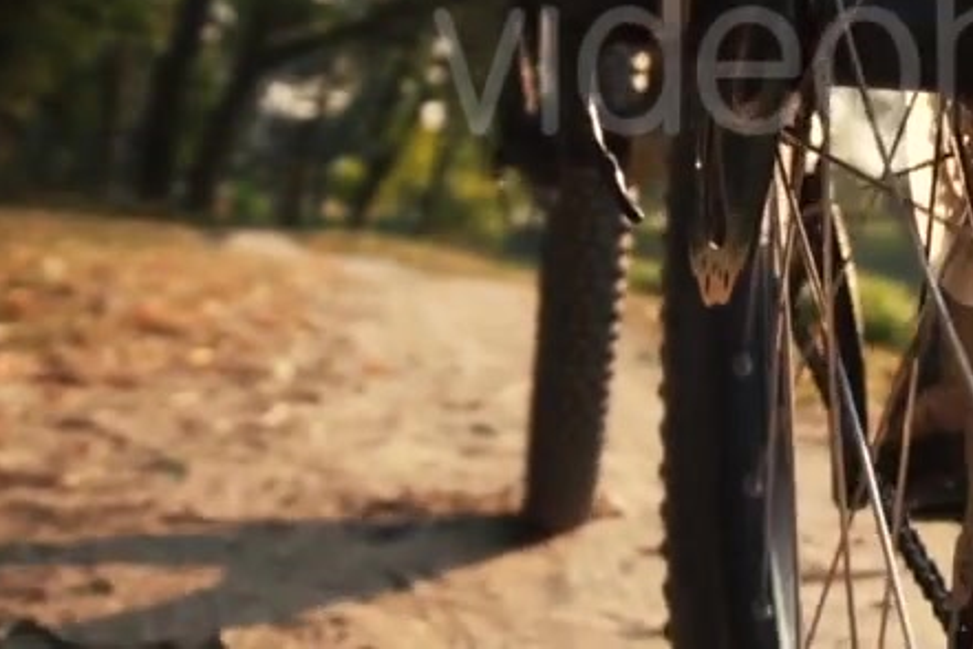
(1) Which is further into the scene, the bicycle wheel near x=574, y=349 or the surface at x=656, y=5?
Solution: the bicycle wheel near x=574, y=349
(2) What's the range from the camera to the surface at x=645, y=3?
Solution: 1.69 meters
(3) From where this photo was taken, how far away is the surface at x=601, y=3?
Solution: 1.69 meters
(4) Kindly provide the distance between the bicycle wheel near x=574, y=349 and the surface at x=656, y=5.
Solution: 1.09 meters
